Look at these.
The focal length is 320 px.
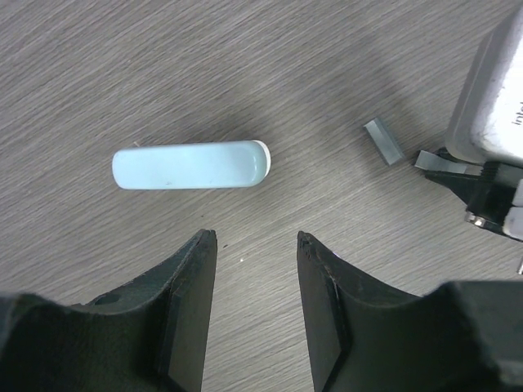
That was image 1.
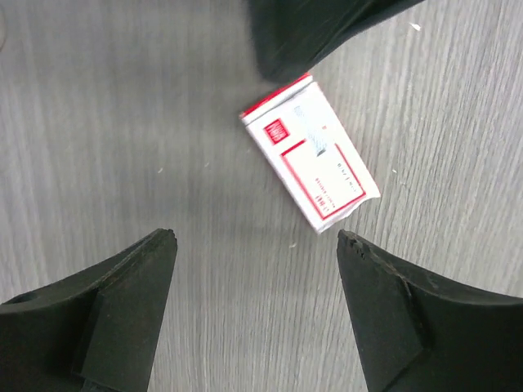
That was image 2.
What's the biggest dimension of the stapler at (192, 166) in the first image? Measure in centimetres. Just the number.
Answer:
10.6
